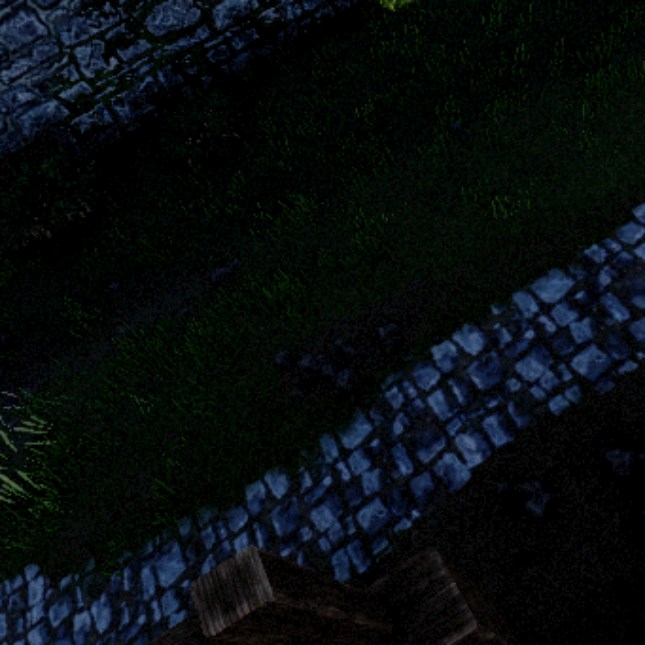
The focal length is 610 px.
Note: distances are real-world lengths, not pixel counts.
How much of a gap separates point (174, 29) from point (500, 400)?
11.9m

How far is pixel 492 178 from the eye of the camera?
974 centimetres

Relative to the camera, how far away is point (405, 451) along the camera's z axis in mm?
6610

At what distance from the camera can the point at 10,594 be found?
8.84 metres

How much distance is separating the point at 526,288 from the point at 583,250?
0.77 m

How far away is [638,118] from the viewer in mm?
9095

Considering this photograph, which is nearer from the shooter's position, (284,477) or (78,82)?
(284,477)

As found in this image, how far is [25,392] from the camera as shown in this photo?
34.9 ft

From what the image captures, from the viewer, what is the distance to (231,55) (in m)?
15.0

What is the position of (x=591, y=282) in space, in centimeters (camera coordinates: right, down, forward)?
(298, -44, 634)

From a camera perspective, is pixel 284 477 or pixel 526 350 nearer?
pixel 526 350

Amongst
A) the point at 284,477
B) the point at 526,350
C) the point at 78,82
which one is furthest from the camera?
the point at 78,82

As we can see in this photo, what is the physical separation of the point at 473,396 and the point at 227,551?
3.39 metres

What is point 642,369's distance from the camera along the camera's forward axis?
5.68 m

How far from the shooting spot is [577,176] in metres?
8.19

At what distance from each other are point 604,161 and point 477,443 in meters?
4.76

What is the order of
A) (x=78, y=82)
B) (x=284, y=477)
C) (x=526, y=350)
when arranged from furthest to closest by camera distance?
(x=78, y=82)
(x=284, y=477)
(x=526, y=350)

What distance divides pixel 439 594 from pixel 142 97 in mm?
14896

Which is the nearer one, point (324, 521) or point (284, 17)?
point (324, 521)

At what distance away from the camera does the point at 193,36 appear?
14317mm

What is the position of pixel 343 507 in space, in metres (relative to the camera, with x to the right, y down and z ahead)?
(0.28, 2.04, 6.71)

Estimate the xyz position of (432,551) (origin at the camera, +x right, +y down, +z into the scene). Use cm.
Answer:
(45, 90, 235)

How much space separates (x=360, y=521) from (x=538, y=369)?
250 centimetres
